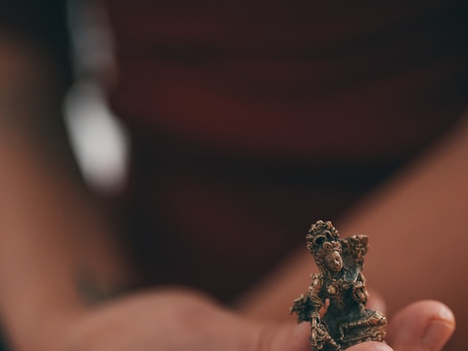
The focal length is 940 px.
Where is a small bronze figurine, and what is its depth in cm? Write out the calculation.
Position in the image: (338, 296)
Endpoints: (329, 222), (339, 350)
Apparent size = sqrt((339 - 329)^2 + (350 - 222)^2) = 128 px
True size ≈ 3.8 cm
Depth = focal length * true size / apparent size = 940 * 3.8 / 128 = 27.9 cm
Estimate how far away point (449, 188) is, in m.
0.347
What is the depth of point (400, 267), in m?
0.342
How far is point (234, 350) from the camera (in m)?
0.295
